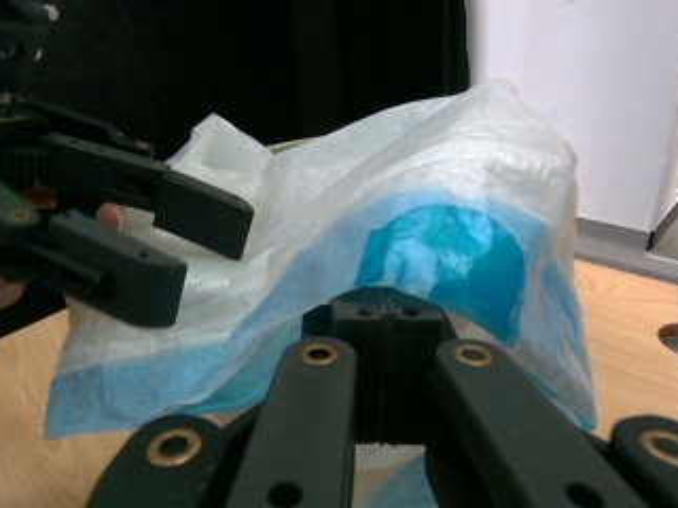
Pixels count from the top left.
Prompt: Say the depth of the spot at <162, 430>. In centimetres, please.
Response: 5.7 centimeters

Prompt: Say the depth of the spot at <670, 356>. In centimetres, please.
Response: 37.9 centimeters

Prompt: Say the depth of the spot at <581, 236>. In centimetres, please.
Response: 177.2 centimeters

